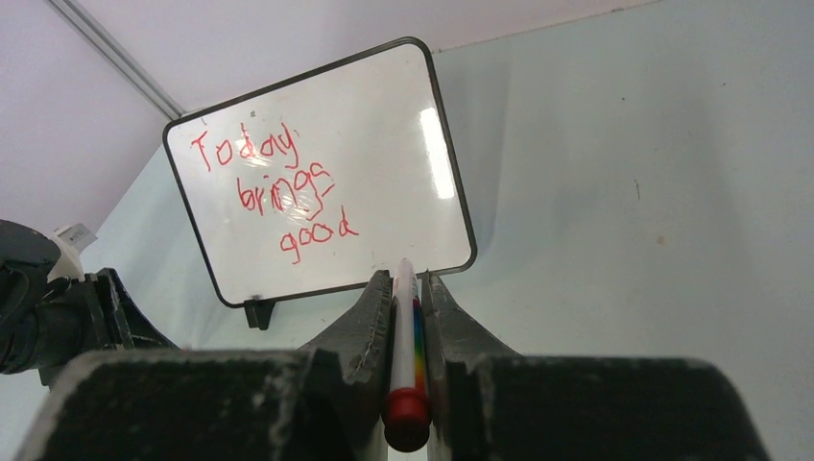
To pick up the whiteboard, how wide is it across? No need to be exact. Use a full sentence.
The whiteboard is roughly 21 centimeters across.
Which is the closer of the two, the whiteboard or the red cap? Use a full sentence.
Depth-wise, of the whiteboard and the red cap, the nearer is the red cap.
